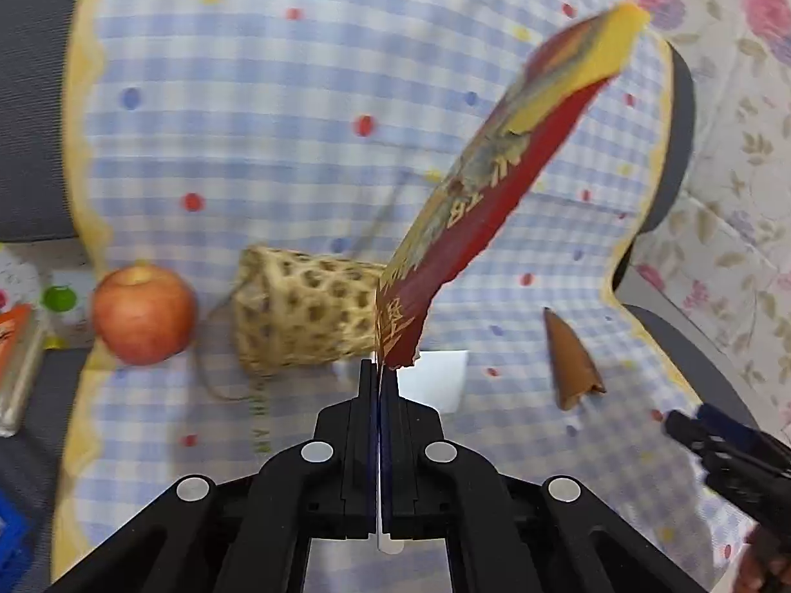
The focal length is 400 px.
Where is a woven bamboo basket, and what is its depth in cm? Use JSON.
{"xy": [301, 313], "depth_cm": 23.0}
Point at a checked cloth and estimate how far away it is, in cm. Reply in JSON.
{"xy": [256, 81], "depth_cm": 21.7}
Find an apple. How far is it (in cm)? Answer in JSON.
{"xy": [143, 316], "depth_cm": 23.2}
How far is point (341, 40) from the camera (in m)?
0.22
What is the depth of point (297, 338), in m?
0.23
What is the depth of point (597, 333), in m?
0.39
